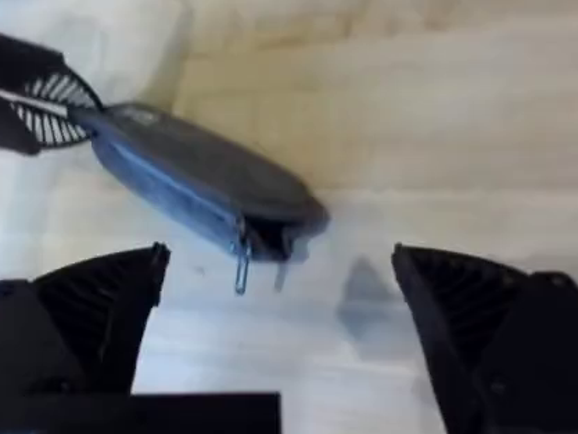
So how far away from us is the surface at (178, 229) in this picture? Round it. 48 cm
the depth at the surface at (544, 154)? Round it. 38 cm
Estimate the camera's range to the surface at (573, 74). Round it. 39 cm
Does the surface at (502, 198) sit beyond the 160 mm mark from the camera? Yes
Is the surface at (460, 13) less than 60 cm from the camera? Yes
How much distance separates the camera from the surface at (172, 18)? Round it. 51 cm
